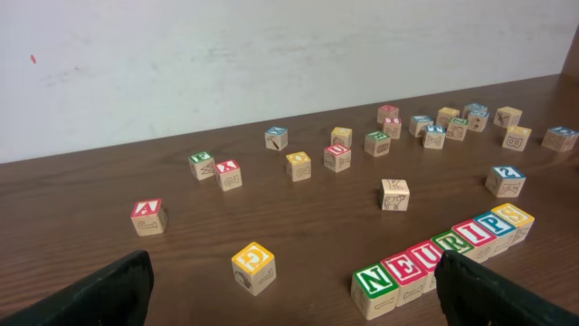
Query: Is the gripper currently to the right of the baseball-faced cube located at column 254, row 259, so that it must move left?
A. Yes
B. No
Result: A
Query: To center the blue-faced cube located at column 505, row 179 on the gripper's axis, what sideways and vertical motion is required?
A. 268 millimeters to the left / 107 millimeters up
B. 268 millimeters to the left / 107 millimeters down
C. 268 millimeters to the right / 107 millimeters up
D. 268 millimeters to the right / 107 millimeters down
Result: D
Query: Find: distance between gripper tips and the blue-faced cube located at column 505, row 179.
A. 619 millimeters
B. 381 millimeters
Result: B
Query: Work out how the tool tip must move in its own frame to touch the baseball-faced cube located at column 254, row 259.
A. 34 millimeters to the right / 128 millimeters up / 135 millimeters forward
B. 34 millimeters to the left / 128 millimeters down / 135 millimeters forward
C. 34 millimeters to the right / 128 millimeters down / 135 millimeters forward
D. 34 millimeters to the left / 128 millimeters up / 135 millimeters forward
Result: B
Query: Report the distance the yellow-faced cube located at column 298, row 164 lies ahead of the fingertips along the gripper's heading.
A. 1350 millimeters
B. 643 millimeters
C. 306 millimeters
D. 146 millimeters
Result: C
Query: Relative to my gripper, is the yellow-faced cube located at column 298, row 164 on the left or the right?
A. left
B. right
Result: B
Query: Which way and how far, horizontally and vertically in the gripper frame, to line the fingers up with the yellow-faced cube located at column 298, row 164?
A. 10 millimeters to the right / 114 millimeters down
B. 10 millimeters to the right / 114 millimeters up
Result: A
